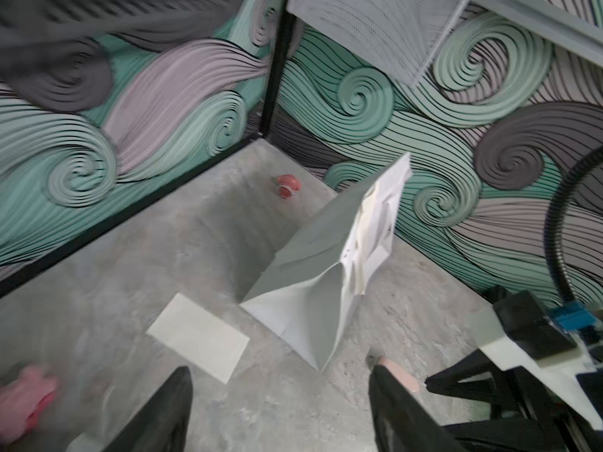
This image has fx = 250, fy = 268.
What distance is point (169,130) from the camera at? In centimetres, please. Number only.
47.3

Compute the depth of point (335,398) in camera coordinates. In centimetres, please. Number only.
39.1

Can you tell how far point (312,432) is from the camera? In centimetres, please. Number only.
35.7

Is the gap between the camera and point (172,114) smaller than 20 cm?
no

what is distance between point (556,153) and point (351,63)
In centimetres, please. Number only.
41.4

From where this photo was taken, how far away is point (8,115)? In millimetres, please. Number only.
268

